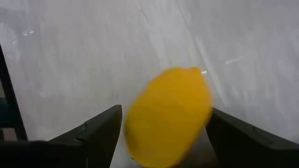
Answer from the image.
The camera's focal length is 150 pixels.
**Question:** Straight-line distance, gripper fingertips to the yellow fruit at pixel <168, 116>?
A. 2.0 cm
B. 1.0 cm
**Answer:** A

